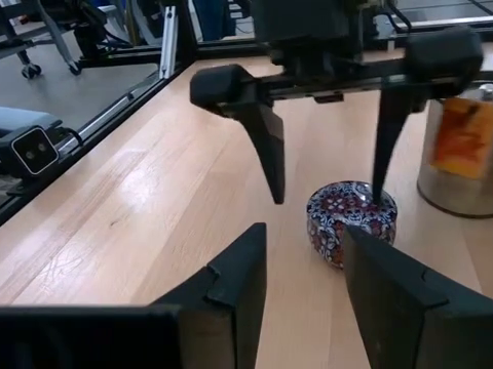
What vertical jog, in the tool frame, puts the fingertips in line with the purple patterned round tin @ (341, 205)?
39 mm down.
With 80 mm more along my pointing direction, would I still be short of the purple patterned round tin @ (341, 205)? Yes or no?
Yes.
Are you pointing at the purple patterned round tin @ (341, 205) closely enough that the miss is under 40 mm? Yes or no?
No.
